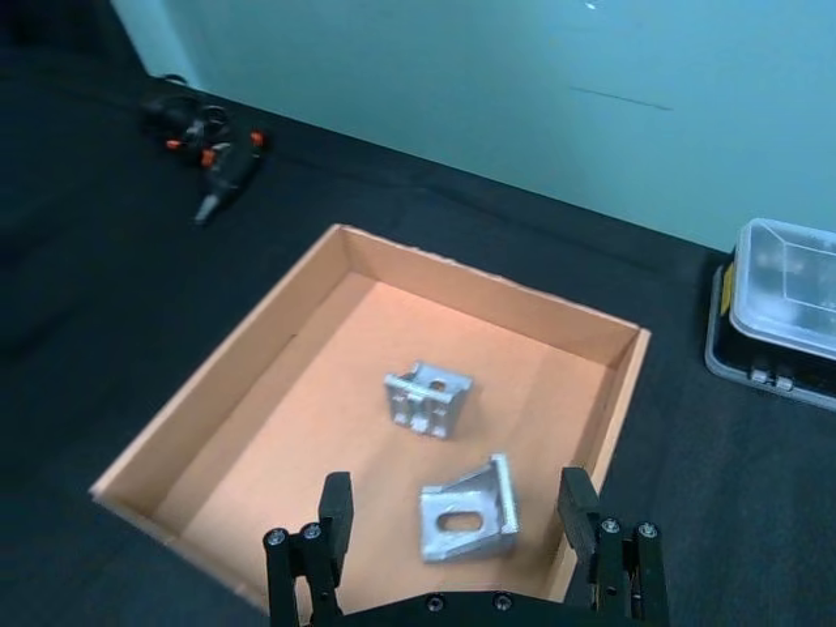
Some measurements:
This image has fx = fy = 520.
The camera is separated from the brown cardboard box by 11.0 inches.
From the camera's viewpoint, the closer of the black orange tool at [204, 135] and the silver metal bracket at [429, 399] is the silver metal bracket.
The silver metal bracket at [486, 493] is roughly 1.4 inches across.
